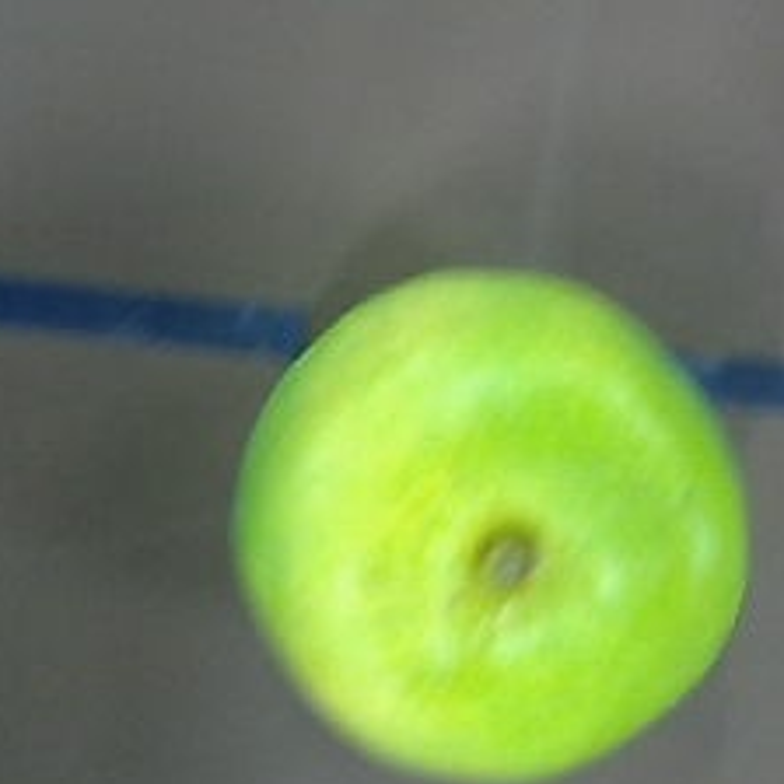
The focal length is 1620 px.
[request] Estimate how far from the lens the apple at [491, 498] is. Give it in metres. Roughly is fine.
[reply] About 0.24m
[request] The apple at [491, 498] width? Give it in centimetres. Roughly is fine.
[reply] About 8cm
